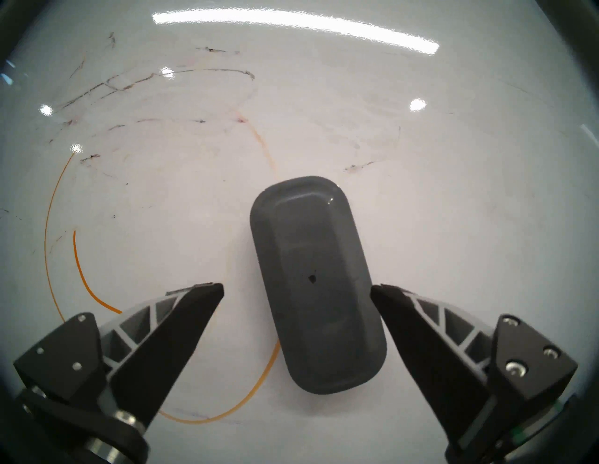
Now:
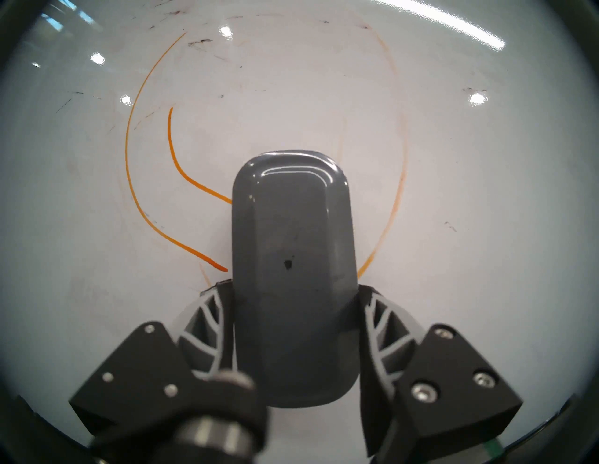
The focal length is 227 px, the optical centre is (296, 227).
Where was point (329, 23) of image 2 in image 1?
[205, 122]
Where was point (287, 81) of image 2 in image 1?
[171, 195]
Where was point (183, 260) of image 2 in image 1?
hidden
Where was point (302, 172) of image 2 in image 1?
moved
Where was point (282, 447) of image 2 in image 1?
out of view
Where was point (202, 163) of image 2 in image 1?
[107, 285]
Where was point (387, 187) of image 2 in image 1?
hidden
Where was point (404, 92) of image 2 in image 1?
hidden
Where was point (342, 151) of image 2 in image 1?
[231, 258]
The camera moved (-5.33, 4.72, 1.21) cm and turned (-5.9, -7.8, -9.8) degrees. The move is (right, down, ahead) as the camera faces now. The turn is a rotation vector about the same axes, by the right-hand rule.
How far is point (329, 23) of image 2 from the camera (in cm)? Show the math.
In image 1: (205, 122)
Lens distortion: too large to triangulate
Depth ≈ 14.4 cm
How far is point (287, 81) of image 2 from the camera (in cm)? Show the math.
In image 1: (171, 195)
Lens distortion: too large to triangulate
Depth ≈ 14.6 cm
